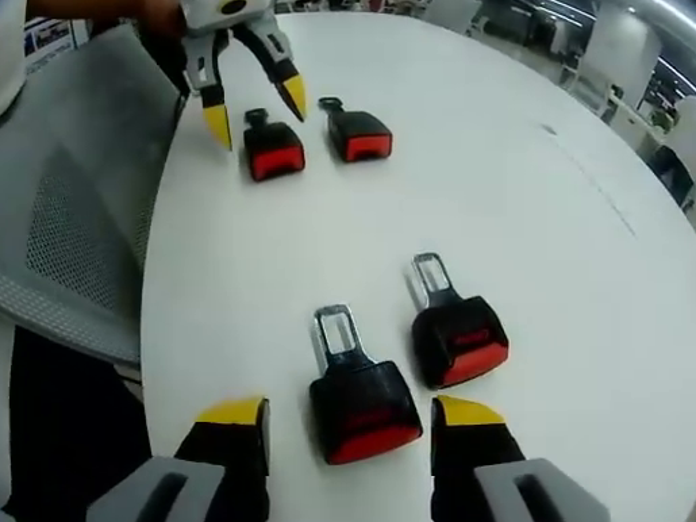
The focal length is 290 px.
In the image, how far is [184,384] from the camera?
149 mm

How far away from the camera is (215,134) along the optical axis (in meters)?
0.231

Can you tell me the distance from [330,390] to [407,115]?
1.190 ft

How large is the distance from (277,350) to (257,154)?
6.64 inches

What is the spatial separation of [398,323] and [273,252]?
0.107 meters

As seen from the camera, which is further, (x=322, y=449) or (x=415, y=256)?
(x=415, y=256)

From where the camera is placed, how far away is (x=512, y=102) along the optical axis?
1.494 ft

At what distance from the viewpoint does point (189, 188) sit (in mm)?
253

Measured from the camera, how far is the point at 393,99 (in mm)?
383

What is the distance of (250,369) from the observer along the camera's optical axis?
0.162 metres

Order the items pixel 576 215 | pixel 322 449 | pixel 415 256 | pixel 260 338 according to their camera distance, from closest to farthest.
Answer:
pixel 322 449
pixel 260 338
pixel 415 256
pixel 576 215

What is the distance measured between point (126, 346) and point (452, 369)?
0.224 m

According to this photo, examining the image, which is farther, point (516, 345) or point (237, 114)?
point (237, 114)

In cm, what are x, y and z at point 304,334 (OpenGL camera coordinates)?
(-2.8, -4.7, -18.0)

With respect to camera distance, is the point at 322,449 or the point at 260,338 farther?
the point at 260,338

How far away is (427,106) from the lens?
1.259ft

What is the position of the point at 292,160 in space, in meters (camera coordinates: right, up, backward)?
(-0.050, 0.093, -0.250)

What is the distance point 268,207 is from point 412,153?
181 millimetres

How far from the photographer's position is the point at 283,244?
0.222m

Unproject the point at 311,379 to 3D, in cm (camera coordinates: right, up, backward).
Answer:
(-2.2, -7.2, -16.3)

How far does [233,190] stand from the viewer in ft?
0.837

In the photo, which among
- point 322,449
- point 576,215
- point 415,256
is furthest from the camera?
point 576,215

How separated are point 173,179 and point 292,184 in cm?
13.7
